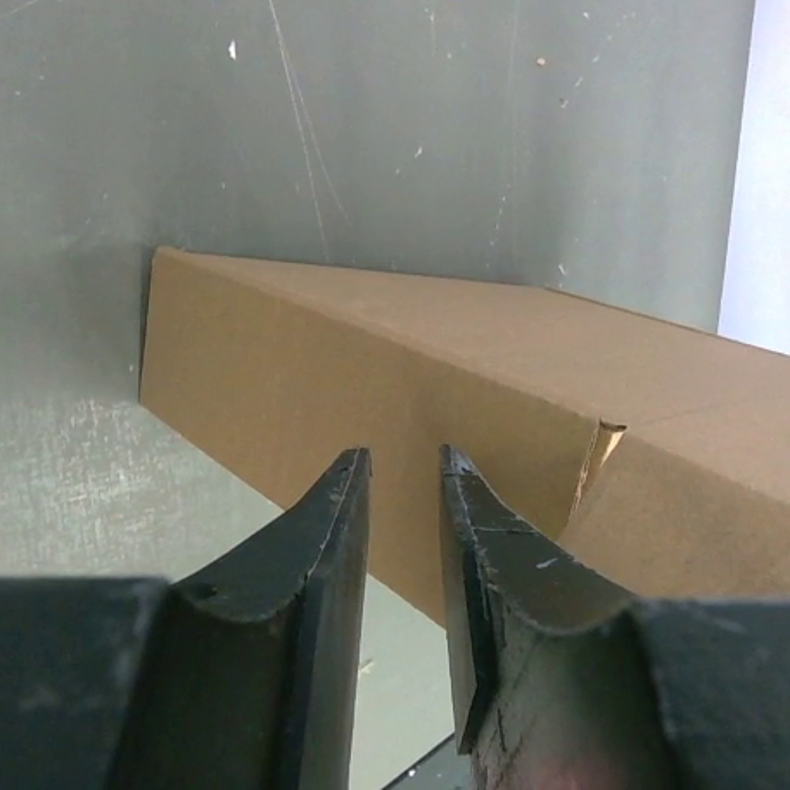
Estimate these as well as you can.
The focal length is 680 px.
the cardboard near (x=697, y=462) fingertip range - 6 cm
